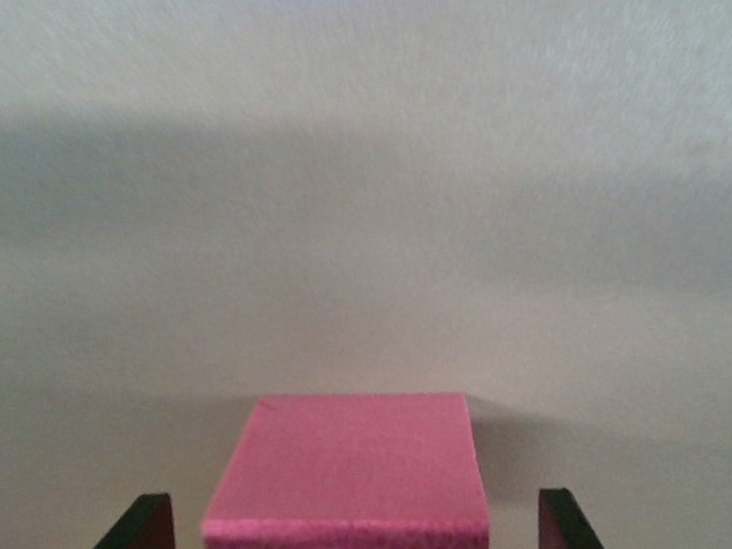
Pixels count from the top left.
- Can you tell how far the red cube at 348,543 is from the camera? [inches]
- 5 inches
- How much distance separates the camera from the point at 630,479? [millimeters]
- 179 millimeters
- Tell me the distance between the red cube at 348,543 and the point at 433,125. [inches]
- 4 inches
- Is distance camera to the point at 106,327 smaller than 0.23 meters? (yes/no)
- yes
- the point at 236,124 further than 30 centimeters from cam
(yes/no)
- no
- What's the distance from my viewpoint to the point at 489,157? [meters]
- 0.16 meters
